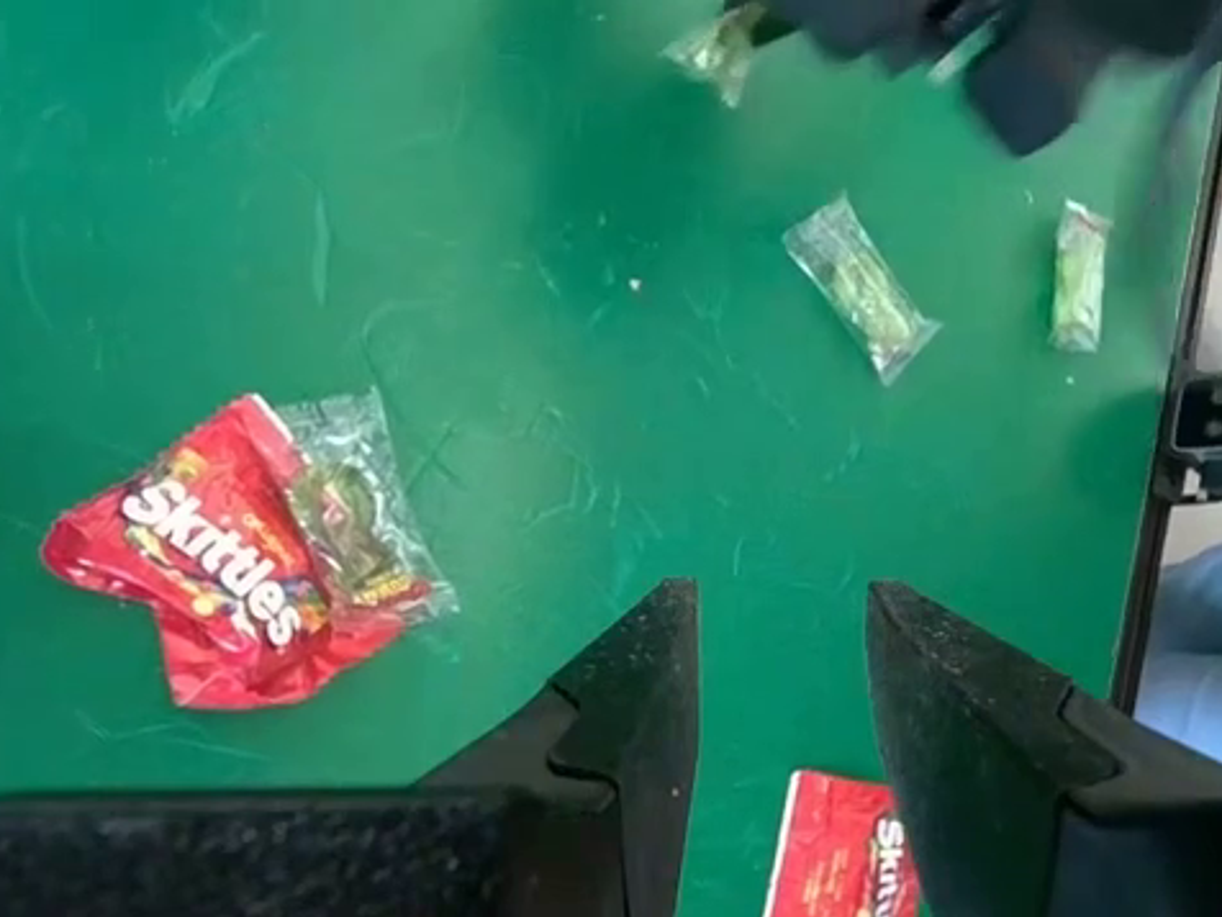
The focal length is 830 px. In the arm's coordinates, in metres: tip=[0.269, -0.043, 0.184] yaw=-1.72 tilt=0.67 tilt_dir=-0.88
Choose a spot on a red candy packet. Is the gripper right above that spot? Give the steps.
Red candy packet: at (186, 540)
Going straight down, the gripper lands at: (478, 594)
Gap right in the image ~ -0.083 m
Gap up in the image ~ 0.015 m
Image right, in the arm's axes = (cos(yaw), sin(yaw)) = (cos(-1.72), sin(-1.72)) = (-0.149, -0.989)
Image up, in the arm's axes = (-sin(yaw), cos(yaw)) = (0.989, -0.149)
Move = gap right * image right + gap up * image up = -0.083 * (-0.149, -0.989) + 0.015 * (0.989, -0.149) = (0.027, 0.080) m
Target = tip + move = (0.269, -0.043) + (0.027, 0.080) = (0.296, 0.037) m
Length of the move = sqrt(0.027**2 + 0.080**2) = 0.084 m
Lined up (within 0.02 m)? 0.084 >= 0.02, so no
